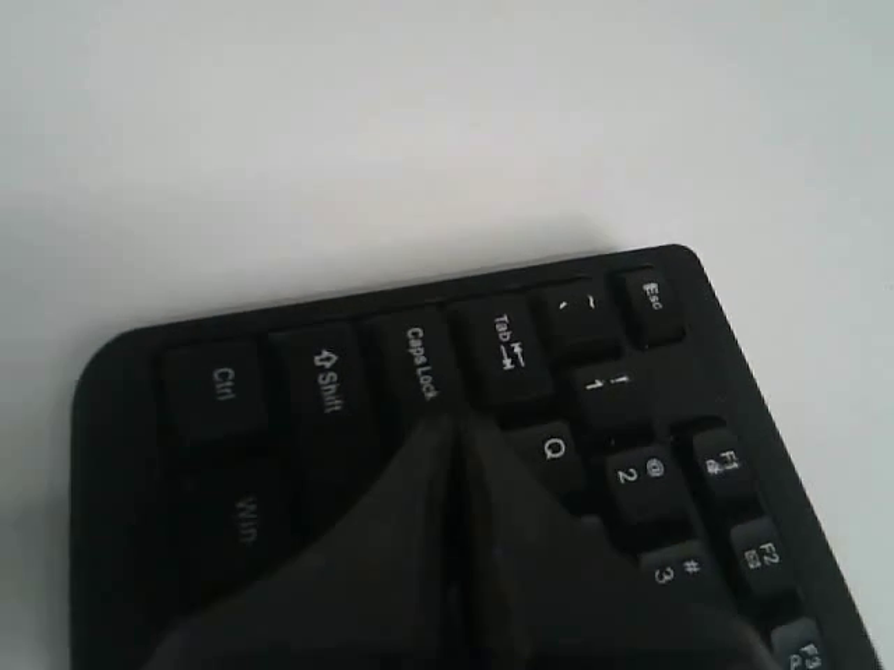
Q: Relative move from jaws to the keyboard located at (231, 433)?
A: 4.0 centimeters left; 0.9 centimeters up; 0.8 centimeters forward.
